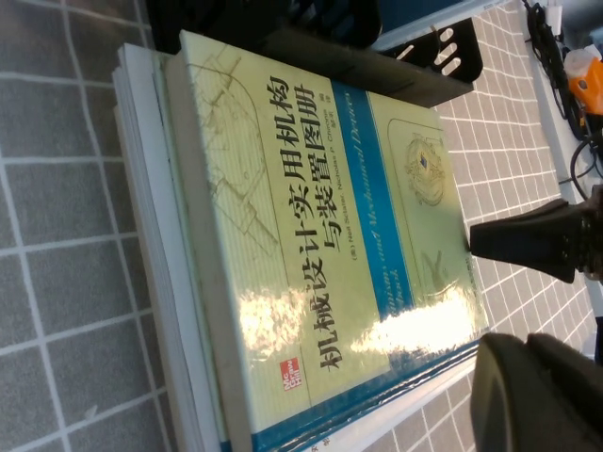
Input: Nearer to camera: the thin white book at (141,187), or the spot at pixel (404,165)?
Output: thin white book at (141,187)
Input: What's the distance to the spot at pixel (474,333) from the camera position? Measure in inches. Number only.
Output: 16.5
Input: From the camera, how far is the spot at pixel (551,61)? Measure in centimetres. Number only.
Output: 118.4
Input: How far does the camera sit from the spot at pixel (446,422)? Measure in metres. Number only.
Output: 0.488
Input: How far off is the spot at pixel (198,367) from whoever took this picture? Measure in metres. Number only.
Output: 0.258
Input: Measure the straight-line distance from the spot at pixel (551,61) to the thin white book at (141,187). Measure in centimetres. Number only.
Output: 114.5
